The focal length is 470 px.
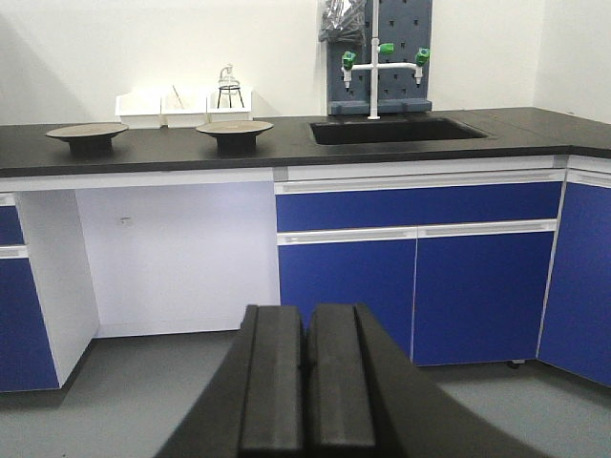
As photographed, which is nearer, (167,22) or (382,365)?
(382,365)

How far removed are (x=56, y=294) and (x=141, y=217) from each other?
1.168 ft

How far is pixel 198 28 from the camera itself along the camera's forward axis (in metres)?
1.799

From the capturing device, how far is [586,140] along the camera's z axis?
1.309 metres

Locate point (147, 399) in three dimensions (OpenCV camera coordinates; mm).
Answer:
(-492, 576, 1492)

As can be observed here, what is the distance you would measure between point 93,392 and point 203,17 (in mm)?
1366

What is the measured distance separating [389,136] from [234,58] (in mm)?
671

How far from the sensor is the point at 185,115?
5.540ft

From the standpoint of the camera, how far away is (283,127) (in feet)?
5.400

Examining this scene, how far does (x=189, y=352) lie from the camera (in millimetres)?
1707

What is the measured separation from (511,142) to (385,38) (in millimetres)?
744

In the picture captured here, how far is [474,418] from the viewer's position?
0.073 m

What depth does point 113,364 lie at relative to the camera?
1.663 metres

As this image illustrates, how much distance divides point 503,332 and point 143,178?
1.130 m

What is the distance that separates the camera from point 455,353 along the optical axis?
1.464 metres

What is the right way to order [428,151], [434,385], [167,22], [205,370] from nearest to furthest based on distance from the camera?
[434,385] < [428,151] < [205,370] < [167,22]

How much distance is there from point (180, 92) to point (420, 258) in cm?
114.2

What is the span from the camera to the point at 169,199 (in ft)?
5.327

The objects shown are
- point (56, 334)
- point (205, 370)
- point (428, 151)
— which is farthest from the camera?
point (205, 370)

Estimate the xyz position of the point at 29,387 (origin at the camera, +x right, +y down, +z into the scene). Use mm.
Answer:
(-822, 514, 1424)

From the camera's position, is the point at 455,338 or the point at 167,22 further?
the point at 167,22

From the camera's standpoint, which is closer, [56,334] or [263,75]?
[56,334]

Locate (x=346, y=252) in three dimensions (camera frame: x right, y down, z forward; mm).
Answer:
(114, 105, 1333)
